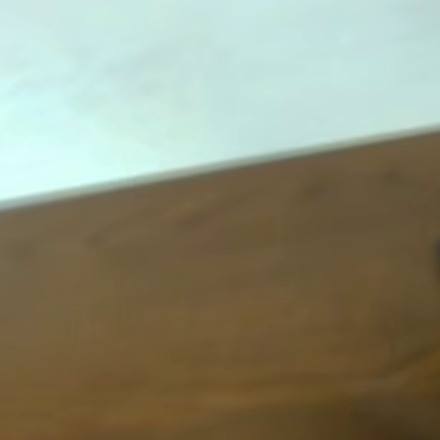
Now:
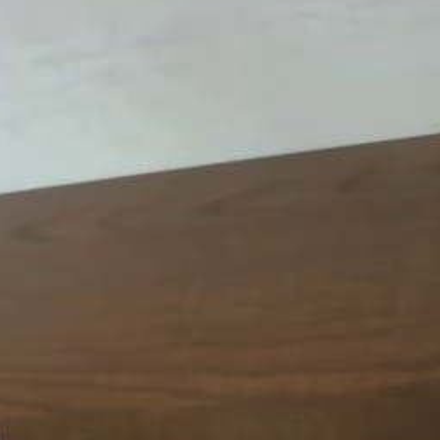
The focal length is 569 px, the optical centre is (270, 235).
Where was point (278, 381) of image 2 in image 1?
[260, 394]
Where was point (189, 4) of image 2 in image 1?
[153, 34]
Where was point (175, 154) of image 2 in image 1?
[147, 165]
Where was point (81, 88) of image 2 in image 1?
[54, 110]
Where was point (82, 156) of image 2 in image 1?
[60, 169]
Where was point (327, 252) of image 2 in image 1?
[292, 268]
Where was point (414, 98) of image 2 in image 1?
[363, 109]
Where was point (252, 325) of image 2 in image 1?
[234, 343]
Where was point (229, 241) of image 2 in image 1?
[207, 258]
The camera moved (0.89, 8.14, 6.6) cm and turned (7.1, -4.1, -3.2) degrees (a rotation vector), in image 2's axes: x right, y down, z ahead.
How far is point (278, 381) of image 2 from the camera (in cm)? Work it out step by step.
Match in image 1: (260, 394)
Lens distortion: small
Corrected for the turn = (260, 394) rotated by (-7.1, 4.1, 3.2) degrees = (290, 474)
Disparity in y = 474 - 381 = 93 px
Pixels from centre = 474 - 235 = 239 px
Depth = (focal length * move down - pixels from centre * move ahead) / disparity = (569 * 8.14 - 239 * 6.6) / 93 = (4631.66 - 1577.4) / 93 = 3054.26 / 93 = 32.8 cm
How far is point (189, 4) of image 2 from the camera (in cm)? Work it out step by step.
Match in image 1: (153, 34)
Lens distortion: small
Corrected for the turn = (153, 34) rotated by (-7.1, 4.1, 3.2) degrees = (207, 107)
Disparity in y = 107 - 4 = 103 px
Pixels from centre = 107 - 235 = -128 px
Depth = (focal length * move down - pixels from centre * move ahead) / disparity = (569 * 8.14 - (-128) * 6.6) / 103 = (4631.66 - (-844.8)) / 103 = 5476.46 / 103 = 53.2 cm
